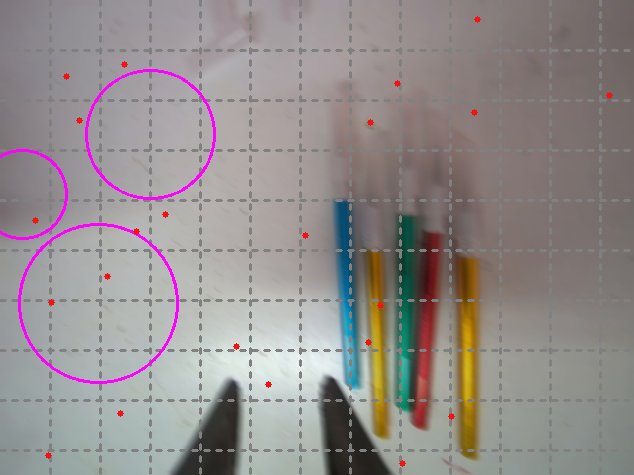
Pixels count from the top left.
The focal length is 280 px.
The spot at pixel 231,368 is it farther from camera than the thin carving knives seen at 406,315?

Yes

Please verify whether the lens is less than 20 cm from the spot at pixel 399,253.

Yes

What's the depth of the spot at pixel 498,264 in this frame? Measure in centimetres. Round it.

Roughly 14 cm

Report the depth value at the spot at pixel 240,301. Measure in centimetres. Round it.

Roughly 16 cm

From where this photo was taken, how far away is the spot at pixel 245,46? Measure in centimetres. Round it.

Roughly 15 cm

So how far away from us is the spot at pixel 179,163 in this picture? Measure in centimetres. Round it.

Roughly 16 cm

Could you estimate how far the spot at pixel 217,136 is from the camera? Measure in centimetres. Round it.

Roughly 16 cm

